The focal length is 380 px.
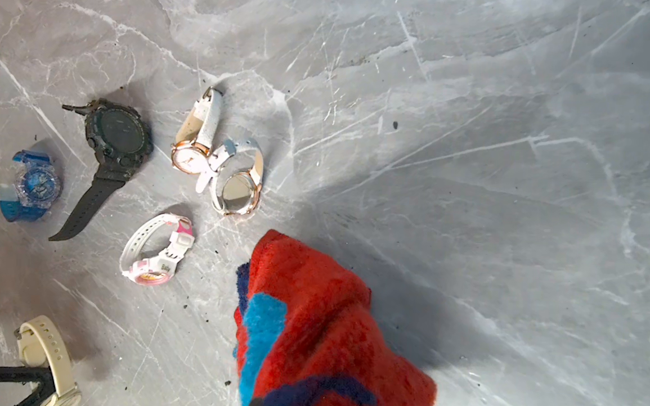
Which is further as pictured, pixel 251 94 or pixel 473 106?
pixel 251 94

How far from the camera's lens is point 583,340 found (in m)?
0.20

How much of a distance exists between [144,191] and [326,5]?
216mm

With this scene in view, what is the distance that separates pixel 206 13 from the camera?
33.0 centimetres

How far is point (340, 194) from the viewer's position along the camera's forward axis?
0.26m

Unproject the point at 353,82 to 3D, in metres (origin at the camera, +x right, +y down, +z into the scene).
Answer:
(0.019, -0.078, 0.264)

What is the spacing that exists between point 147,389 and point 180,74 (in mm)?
257

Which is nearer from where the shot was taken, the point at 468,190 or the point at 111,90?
the point at 468,190

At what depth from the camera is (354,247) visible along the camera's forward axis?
0.822 ft

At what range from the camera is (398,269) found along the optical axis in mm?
237

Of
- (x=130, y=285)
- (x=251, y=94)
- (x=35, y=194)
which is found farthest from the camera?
(x=35, y=194)

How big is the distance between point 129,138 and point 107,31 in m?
0.15

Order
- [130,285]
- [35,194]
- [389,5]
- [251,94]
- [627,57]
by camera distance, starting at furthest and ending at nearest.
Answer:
[35,194] > [130,285] > [251,94] > [389,5] > [627,57]

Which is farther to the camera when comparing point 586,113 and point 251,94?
point 251,94

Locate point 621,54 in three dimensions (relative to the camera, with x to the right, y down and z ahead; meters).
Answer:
(0.152, -0.071, 0.204)

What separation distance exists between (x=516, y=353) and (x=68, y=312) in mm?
393

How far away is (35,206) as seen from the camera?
0.37 meters

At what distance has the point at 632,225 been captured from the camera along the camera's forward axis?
0.19 meters

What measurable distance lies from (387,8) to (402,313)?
0.19 m

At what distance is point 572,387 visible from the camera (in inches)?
7.69

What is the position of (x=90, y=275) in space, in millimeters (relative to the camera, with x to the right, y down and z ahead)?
(-229, 66, 356)

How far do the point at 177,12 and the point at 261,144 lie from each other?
15.9 cm

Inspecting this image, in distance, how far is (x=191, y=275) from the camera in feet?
1.00
